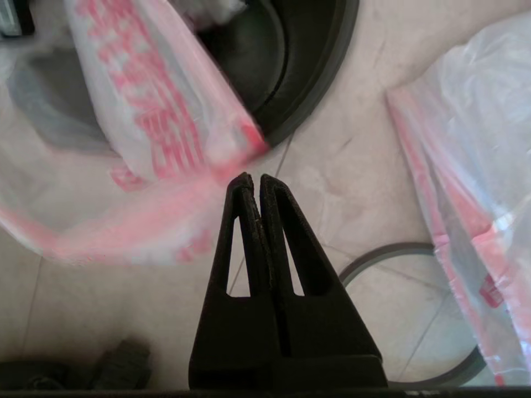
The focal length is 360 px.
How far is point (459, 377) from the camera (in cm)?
55.8
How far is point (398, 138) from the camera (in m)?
0.49
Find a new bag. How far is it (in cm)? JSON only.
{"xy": [499, 165], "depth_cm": 36.5}
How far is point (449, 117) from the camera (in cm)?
39.1
